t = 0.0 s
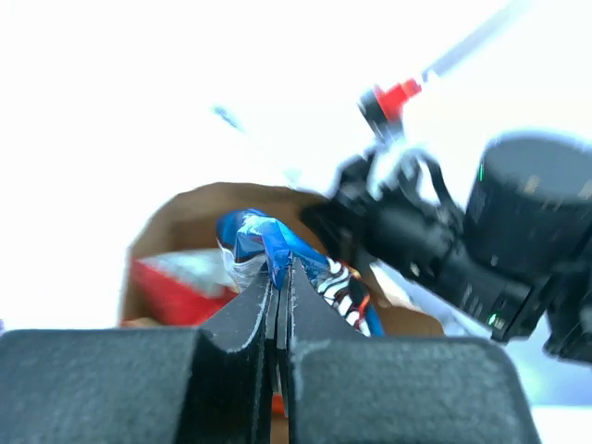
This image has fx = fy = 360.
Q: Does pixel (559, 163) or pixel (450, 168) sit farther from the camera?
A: Pixel (450, 168).
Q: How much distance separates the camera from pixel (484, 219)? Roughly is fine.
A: About 19 centimetres.
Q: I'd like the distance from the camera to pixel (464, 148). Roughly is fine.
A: About 59 centimetres.
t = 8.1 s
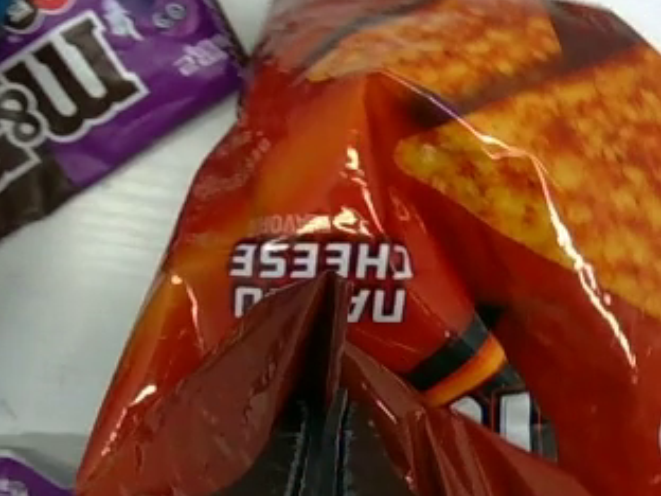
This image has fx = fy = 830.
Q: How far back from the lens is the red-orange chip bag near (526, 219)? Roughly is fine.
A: About 13 centimetres.
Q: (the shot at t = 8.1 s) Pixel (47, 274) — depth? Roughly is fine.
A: About 22 centimetres.
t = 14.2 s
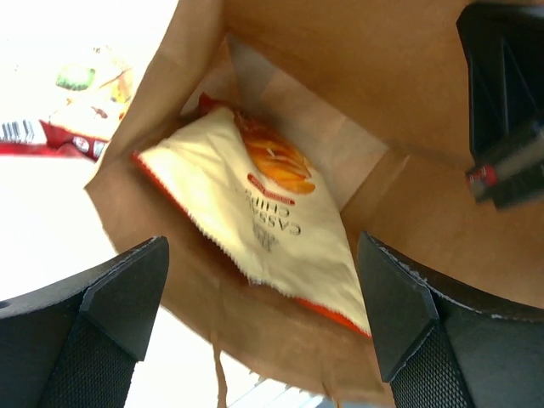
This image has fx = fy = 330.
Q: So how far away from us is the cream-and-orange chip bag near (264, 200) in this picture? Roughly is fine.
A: About 27 centimetres.
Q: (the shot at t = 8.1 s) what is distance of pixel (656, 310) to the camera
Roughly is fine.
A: About 14 centimetres.
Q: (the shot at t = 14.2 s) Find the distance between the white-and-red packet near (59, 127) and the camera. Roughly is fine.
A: About 36 centimetres.
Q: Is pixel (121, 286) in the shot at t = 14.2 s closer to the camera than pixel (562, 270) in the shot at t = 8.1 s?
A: Yes.
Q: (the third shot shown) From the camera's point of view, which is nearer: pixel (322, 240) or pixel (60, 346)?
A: Pixel (60, 346).
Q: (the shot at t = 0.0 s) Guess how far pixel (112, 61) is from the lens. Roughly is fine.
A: About 63 centimetres.
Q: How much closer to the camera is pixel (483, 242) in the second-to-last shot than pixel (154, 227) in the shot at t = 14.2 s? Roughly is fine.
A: 7 centimetres.
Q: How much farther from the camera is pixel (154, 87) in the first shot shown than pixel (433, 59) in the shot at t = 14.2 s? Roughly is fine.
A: 52 centimetres.
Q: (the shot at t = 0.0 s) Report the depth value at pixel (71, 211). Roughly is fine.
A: About 60 centimetres.
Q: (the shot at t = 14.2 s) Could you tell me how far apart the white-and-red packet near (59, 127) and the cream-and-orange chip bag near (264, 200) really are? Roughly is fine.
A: About 26 centimetres.
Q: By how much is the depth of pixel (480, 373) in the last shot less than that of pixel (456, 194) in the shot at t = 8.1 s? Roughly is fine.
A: 7 centimetres.
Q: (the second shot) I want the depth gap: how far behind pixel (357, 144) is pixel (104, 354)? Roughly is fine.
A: About 9 centimetres.
